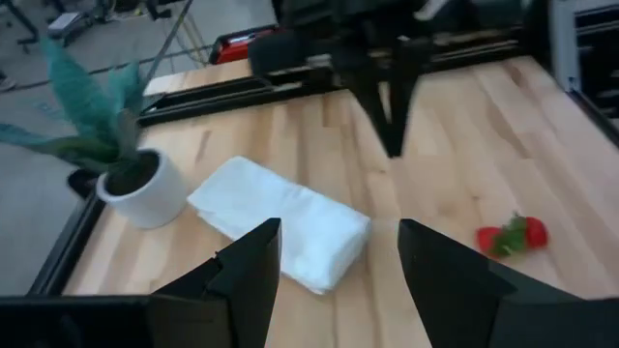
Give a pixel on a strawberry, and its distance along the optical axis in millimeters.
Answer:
(513,235), 312 millimeters

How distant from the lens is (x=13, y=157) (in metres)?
2.230

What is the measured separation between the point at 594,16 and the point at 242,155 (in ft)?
2.077

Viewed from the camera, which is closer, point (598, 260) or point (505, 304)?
point (505, 304)

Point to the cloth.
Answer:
(285, 221)

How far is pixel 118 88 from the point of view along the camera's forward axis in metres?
0.354

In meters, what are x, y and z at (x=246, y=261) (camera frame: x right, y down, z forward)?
(-0.015, 0.020, 0.072)

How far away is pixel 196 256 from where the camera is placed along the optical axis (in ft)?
1.322

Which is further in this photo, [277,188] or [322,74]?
[322,74]

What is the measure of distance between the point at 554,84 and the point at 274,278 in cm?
56.0

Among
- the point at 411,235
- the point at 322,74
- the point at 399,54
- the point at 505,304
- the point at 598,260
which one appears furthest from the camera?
the point at 322,74

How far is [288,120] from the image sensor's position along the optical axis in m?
0.540

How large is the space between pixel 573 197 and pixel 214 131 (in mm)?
526

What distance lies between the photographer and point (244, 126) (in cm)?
55.5

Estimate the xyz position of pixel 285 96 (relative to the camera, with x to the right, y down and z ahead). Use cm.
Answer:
(-4.8, -14.8, 57.5)

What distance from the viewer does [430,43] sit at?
213mm

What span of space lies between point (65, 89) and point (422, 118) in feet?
1.575

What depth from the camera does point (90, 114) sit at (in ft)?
1.263

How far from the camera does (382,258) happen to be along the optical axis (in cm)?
35.3
